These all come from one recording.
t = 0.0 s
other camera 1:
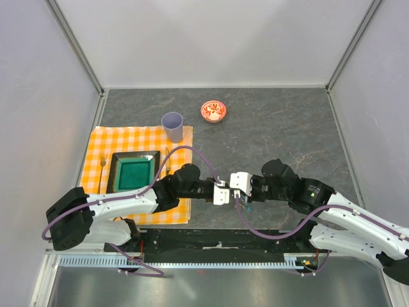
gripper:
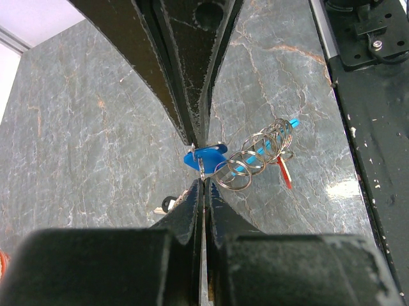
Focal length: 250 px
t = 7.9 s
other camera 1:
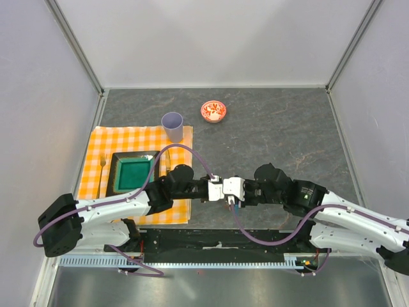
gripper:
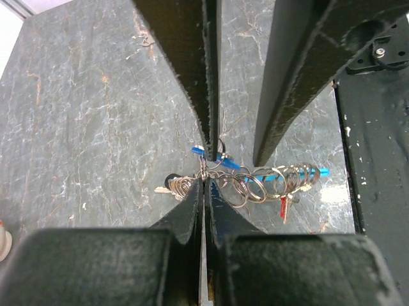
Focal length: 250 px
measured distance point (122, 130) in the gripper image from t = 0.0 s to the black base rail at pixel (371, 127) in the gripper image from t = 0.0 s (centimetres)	34.1
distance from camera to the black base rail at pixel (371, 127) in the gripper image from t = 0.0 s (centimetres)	25.2
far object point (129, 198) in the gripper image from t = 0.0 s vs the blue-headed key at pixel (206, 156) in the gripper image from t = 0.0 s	point (129, 198) in the gripper image from t = 0.0 s
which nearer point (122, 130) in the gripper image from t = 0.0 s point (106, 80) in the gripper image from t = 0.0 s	point (122, 130) in the gripper image from t = 0.0 s
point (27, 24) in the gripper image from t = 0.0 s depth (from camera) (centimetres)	64.2
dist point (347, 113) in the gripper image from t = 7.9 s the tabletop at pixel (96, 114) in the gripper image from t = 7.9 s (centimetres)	37.6
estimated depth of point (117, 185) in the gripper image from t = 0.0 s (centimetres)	37.1
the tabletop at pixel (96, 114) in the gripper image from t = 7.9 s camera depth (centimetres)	42.6
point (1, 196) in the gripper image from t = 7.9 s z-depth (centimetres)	44.1
